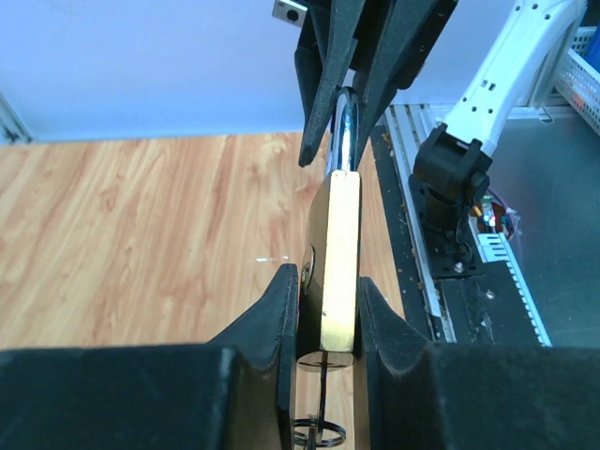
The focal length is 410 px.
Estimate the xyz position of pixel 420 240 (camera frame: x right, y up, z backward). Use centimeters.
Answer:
(17.0, -2.2, -55.7)

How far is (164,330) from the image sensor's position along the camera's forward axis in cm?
49.8

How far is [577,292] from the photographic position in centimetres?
48.0

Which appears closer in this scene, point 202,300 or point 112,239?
point 202,300

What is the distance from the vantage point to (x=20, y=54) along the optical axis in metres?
0.730

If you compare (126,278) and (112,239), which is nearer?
(126,278)

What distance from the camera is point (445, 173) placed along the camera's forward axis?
1.509ft

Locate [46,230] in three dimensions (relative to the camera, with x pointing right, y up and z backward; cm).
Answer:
(-37.2, -0.8, -62.6)

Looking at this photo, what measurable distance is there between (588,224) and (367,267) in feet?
1.098

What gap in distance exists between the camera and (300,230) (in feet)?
1.934

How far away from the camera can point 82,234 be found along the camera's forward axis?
0.615 m

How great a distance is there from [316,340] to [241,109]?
759 millimetres

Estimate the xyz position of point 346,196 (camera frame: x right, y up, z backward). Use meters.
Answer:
(0.014, 0.008, -0.117)

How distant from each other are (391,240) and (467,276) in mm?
116

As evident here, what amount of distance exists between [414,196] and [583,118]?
38.8 centimetres

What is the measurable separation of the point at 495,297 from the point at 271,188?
365 millimetres

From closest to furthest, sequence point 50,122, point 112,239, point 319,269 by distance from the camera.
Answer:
point 319,269, point 112,239, point 50,122

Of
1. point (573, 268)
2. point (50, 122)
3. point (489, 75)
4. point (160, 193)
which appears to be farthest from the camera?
point (50, 122)

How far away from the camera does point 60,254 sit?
59.2 centimetres

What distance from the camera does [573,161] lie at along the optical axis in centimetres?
64.1

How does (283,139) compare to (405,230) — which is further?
(283,139)

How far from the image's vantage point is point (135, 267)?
0.566 m

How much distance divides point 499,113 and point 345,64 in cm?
36.0
